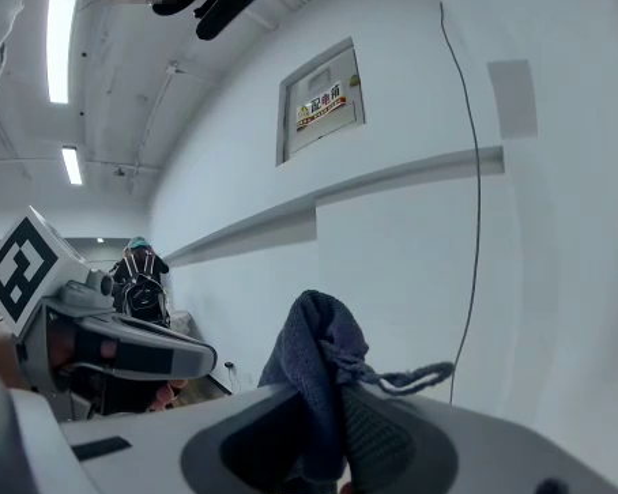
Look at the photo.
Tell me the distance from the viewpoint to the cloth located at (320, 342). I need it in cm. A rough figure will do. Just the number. 10
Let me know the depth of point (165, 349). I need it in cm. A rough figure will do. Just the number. 12
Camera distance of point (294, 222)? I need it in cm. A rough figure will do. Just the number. 110
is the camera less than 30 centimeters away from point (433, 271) no
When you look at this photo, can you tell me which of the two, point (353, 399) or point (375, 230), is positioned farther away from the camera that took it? point (375, 230)
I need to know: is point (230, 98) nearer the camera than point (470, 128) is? no
